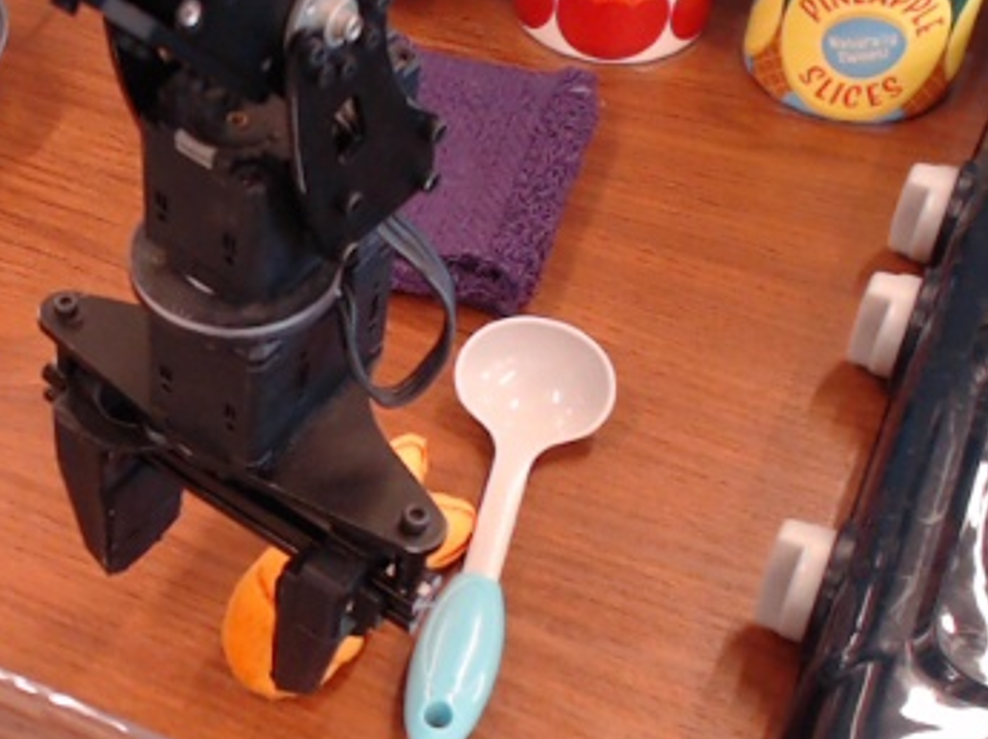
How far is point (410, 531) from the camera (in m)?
0.337
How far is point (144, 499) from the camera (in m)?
0.406
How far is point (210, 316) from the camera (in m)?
0.313
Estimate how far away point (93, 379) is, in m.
0.377
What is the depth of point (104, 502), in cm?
38.9
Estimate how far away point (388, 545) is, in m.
0.337
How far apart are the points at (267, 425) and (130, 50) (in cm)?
8.1
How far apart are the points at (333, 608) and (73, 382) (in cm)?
7.8
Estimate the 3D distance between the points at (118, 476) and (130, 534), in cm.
2.5
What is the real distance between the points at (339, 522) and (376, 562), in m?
0.017
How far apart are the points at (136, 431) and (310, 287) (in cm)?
7.6
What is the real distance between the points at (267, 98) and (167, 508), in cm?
17.0
